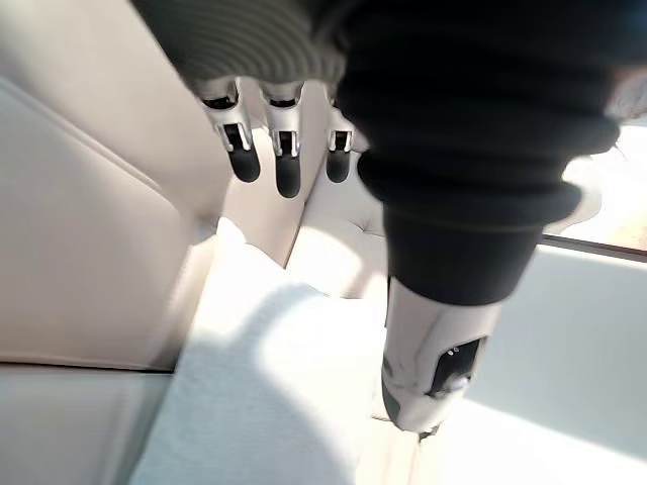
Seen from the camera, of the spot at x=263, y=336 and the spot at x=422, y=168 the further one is the spot at x=263, y=336.
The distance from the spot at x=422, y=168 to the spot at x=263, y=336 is 0.359 m.
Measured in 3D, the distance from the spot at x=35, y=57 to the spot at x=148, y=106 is 0.075 m.
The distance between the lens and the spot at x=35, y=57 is 0.203 m.
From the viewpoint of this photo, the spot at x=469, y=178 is 0.061 m away.
